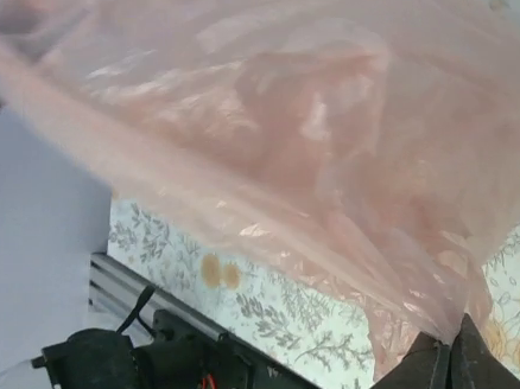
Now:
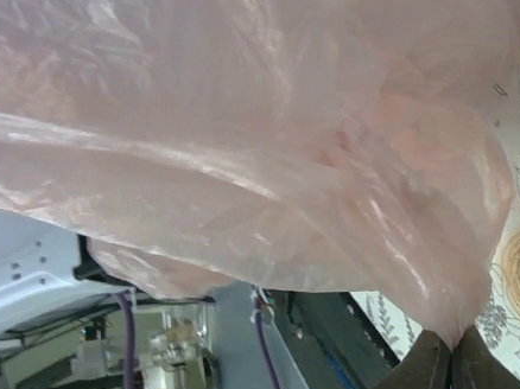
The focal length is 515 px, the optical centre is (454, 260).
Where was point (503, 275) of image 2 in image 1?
hidden
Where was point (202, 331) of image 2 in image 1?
out of view
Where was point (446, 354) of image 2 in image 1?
on the gripper
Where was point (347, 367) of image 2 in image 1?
out of view
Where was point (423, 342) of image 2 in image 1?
on the gripper
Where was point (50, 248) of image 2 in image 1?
out of view
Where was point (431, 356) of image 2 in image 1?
on the gripper
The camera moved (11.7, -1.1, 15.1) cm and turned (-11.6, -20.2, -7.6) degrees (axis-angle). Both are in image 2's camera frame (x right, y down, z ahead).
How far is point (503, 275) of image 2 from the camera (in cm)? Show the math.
In image 1: hidden, so can't triangulate
Depth ≈ 22.3 cm
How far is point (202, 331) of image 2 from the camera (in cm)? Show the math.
In image 1: out of view, so can't triangulate
Depth ≈ 95.1 cm
